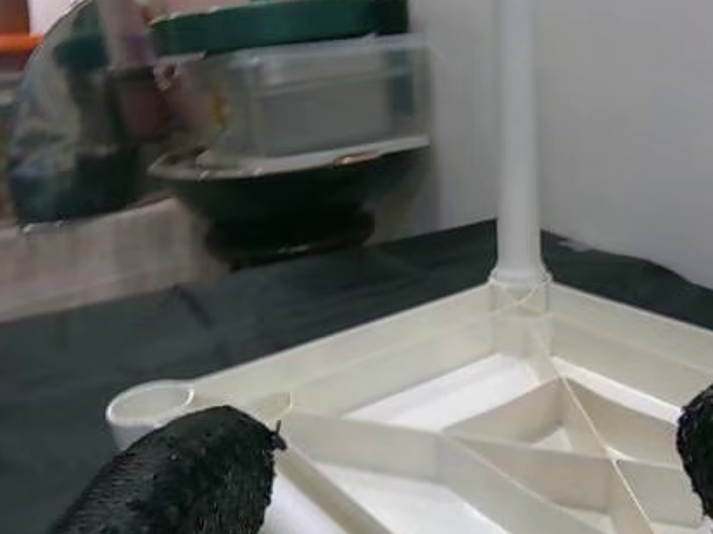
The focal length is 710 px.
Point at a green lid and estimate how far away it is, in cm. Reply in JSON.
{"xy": [323, 18], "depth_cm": 88.6}
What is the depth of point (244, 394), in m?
0.460
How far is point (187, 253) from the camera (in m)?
1.200
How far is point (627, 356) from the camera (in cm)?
50.5
